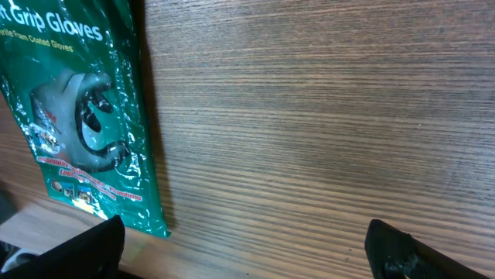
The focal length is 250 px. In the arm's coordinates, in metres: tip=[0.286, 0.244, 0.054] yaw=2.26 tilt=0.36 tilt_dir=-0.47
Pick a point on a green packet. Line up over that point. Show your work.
Green packet: pixel (71, 80)
Spot straight below the gripper: (282, 140)
Offset right in the image ≈ -0.136 m
Offset up in the image ≈ 0.025 m
Image right, in the arm's axes = (cos(yaw), sin(yaw)) = (cos(2.26), sin(2.26)) = (-0.636, 0.772)
Image up, in the arm's axes = (-sin(yaw), cos(yaw)) = (-0.772, -0.636)
Move = offset right · image right + offset up · image up = -0.136 · (-0.636, 0.772) + 0.025 · (-0.772, -0.636) = (0.067, -0.121) m
New position = tip + move = (0.286, 0.244) + (0.067, -0.121) = (0.353, 0.123) m
Length of the move = √(0.067² + (-0.121)²) = 0.138 m
Lined up before moving (within 0.02 m)? 0.138 ≥ 0.02, so no
